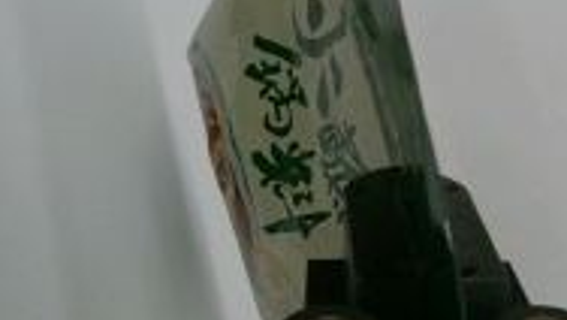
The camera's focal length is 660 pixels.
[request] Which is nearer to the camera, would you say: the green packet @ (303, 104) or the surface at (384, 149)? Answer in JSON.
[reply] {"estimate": "surface at (384, 149)"}
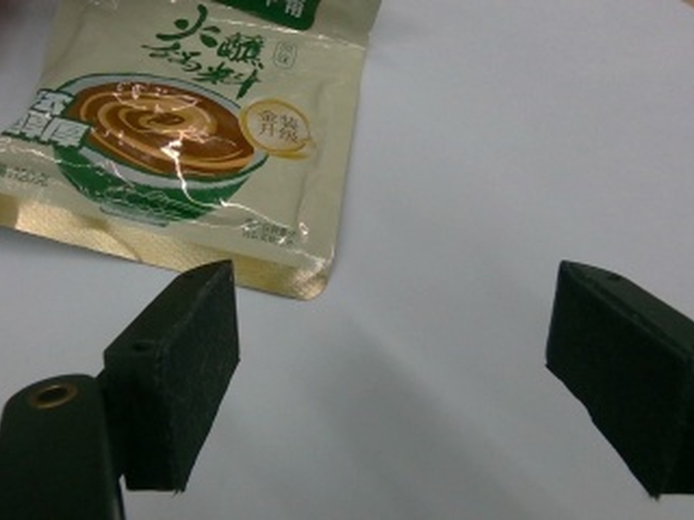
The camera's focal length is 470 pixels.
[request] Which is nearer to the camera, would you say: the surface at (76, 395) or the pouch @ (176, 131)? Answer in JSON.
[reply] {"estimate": "surface at (76, 395)"}
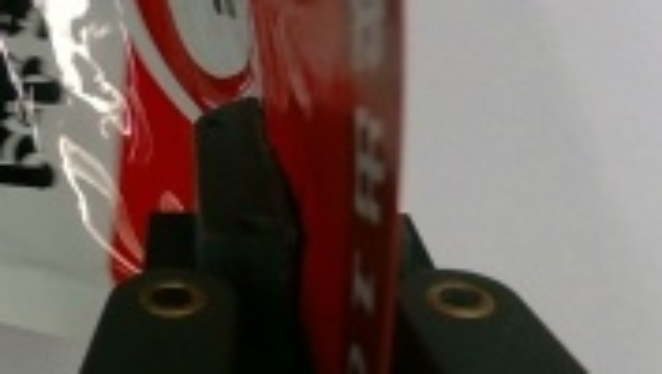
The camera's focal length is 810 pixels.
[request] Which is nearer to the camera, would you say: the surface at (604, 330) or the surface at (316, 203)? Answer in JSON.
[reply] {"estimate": "surface at (316, 203)"}
